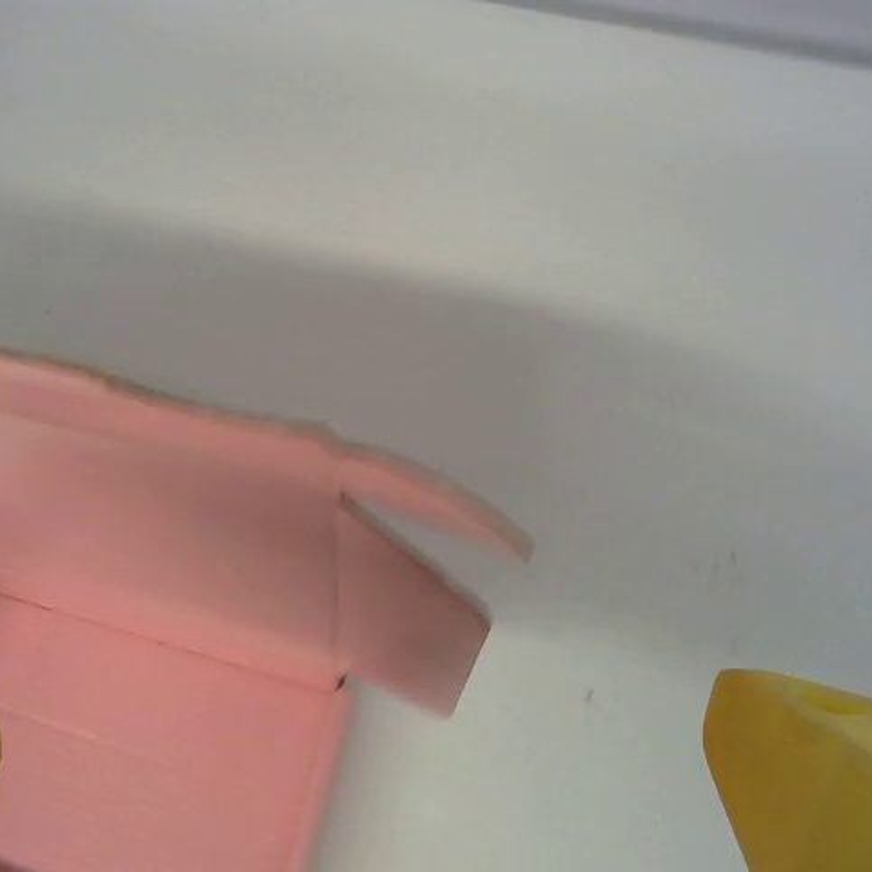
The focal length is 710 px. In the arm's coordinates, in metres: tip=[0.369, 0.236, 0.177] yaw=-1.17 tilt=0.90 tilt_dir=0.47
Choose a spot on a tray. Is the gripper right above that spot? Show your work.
Tray: pixel (115, 727)
Going straight down, the gripper lands at: (387, 743)
Offset right in the image ≈ -0.095 m
Offset up in the image ≈ 0.006 m
Image right, in the arm's axes = (cos(yaw), sin(yaw)) = (cos(-1.17), sin(-1.17)) = (0.390, -0.921)
Image up, in the arm's axes = (-sin(yaw), cos(yaw)) = (0.921, 0.390)
Move = offset right × image right + offset up × image up = -0.095 × (0.390, -0.921) + 0.006 × (0.921, 0.390) = (-0.032, 0.090) m
New position = tip + move = (0.369, 0.236) + (-0.032, 0.090) = (0.337, 0.326) m
Distance to move = √((-0.032)² + 0.090²) = 0.096 m
Lined up (within 0.02 m)? 0.096 ≥ 0.02, so no
